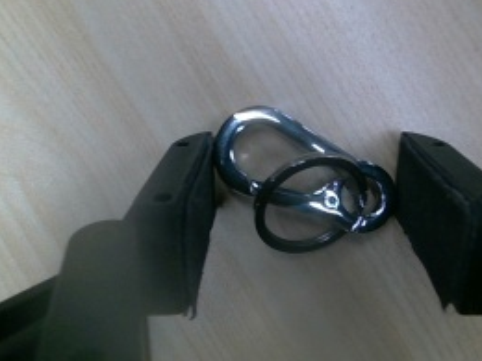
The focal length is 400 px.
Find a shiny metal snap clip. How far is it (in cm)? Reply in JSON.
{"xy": [338, 202], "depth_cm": 9.1}
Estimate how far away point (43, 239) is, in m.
0.11
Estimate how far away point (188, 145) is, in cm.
8.7
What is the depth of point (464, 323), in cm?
11.3
